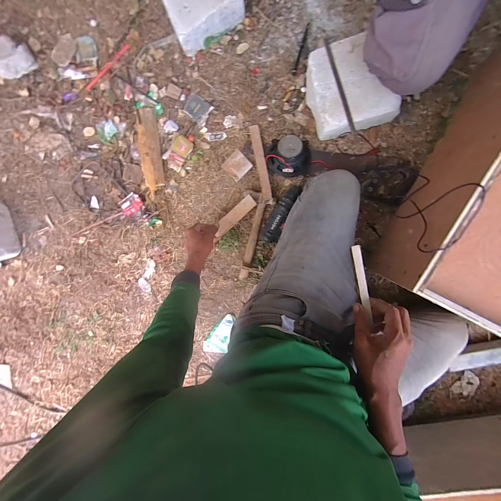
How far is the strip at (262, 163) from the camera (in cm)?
72.0
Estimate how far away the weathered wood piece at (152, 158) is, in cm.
77.7
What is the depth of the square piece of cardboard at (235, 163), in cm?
74.1
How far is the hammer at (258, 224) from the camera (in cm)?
73.7
